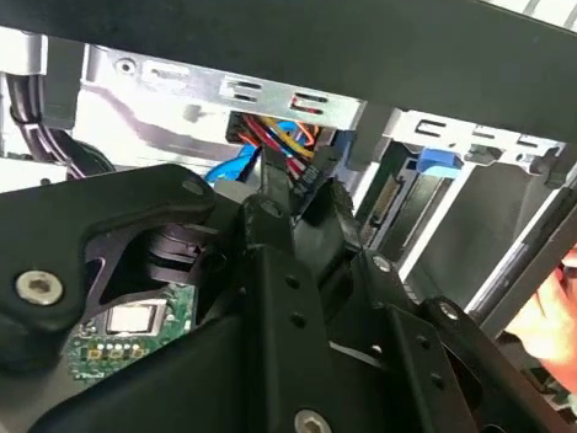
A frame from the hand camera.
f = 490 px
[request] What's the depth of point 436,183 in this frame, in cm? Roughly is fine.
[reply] 21 cm
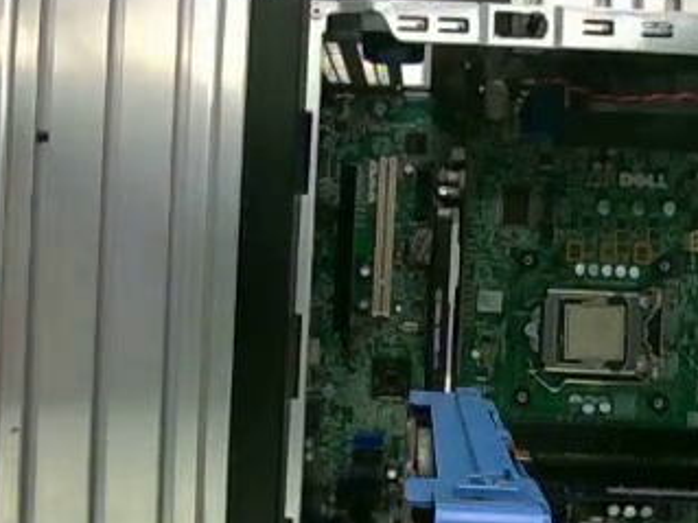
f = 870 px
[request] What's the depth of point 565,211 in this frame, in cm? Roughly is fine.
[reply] 47 cm
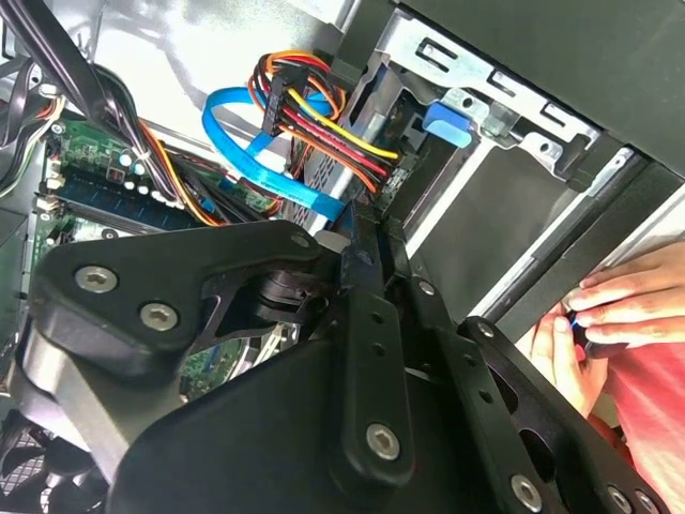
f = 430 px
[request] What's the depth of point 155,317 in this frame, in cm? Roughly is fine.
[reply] 7 cm
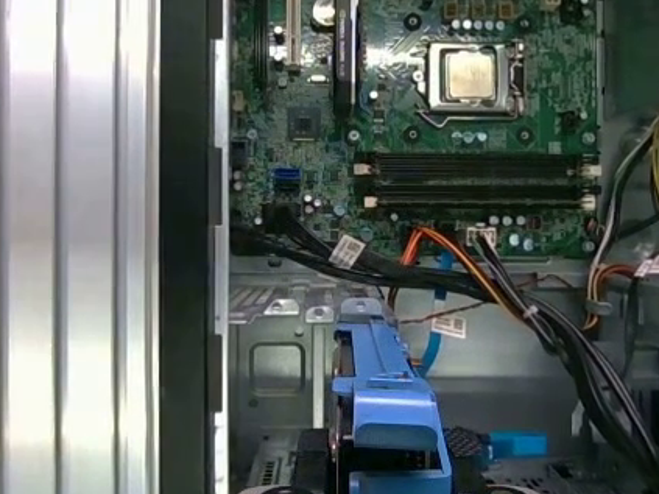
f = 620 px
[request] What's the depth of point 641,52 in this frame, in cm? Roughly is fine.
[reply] 37 cm
